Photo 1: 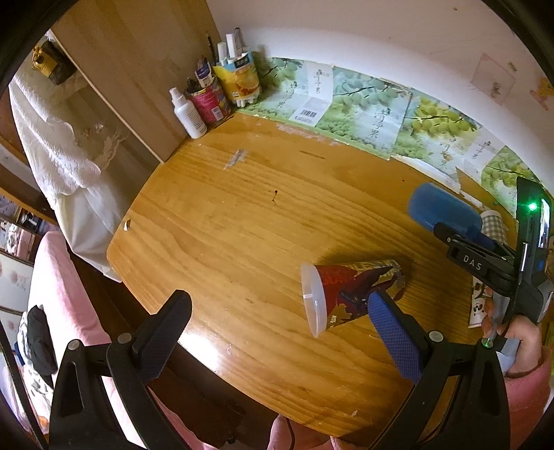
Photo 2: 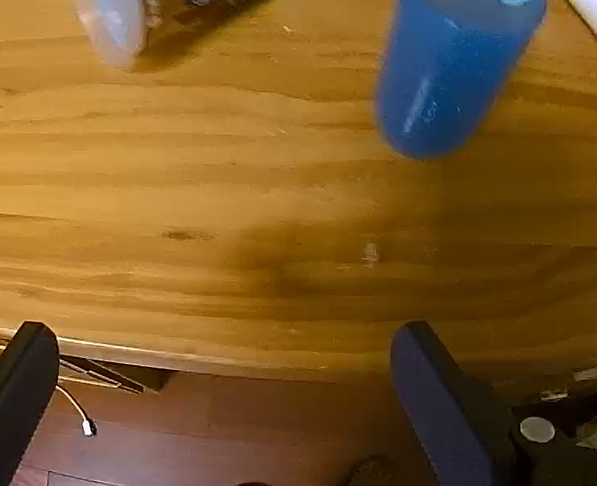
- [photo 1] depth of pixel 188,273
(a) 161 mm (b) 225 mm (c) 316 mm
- c
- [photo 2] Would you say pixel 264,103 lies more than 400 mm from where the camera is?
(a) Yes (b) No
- b
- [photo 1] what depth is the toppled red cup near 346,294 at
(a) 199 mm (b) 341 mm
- a
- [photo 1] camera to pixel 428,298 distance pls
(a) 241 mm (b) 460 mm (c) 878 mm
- a
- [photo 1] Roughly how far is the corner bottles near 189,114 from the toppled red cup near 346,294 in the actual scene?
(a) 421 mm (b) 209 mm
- a
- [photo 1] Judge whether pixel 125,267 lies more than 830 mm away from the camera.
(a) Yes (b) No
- b
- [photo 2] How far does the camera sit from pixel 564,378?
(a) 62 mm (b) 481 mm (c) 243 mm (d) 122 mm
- c
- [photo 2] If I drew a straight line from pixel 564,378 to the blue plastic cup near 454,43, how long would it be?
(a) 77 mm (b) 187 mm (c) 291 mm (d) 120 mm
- b
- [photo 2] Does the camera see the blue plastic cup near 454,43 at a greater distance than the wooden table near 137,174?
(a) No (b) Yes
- a
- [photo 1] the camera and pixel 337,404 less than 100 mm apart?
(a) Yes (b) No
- b
